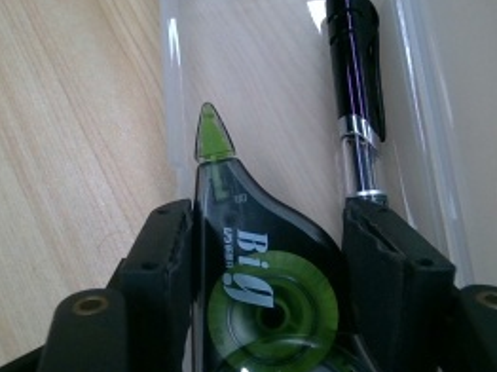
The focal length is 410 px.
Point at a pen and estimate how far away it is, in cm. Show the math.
Pixel: (351, 8)
Edges: (335, 90), (380, 88)
Apparent size = √((380 − 335)² + (90 − 88)²) = 45 px
Real size ≈ 1.4 cm
Distance = focal length × real size ÷ apparent size = 410 × 1.4 ÷ 45 = 12.8 cm
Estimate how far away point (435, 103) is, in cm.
13.4
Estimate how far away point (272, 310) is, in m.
0.086
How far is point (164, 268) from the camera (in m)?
0.070
